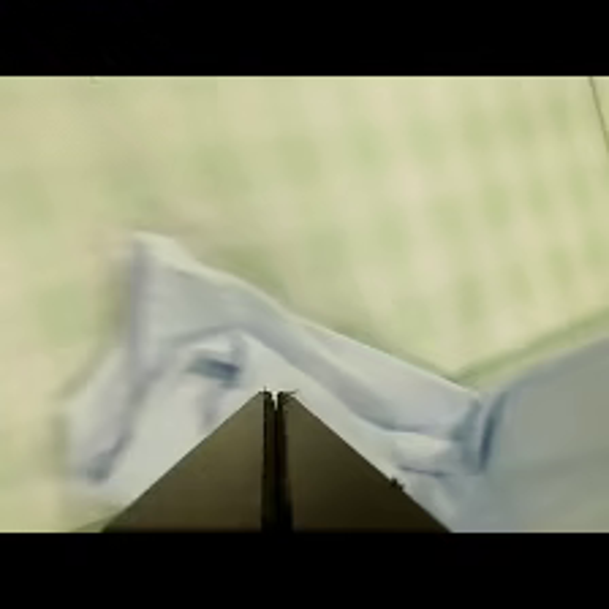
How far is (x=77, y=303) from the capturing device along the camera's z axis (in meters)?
0.430

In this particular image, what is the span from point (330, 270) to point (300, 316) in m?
0.049

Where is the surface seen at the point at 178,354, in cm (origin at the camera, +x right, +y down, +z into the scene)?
(-7.6, 2.8, 46.8)

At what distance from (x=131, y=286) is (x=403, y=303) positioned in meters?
0.252

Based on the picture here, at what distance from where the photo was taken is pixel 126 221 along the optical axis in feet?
1.472

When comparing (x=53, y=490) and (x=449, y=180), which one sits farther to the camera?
(x=449, y=180)

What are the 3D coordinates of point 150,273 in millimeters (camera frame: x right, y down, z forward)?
(-93, -29, 458)

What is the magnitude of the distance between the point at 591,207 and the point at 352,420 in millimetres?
409

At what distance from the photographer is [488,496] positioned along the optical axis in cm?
62.2

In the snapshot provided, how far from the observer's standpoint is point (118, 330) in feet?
1.458

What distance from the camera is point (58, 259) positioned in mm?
424

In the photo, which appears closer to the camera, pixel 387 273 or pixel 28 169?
pixel 28 169

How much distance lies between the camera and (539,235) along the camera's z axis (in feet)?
2.257

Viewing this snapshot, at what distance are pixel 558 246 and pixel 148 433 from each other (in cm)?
49.0

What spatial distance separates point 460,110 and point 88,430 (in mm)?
449

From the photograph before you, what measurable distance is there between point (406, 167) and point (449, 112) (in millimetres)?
81

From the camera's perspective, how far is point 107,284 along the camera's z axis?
0.441m

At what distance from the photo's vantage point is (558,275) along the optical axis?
0.701 meters

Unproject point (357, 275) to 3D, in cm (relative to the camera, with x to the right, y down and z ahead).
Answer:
(6.3, -3.3, 55.8)

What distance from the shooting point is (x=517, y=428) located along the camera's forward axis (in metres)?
0.649
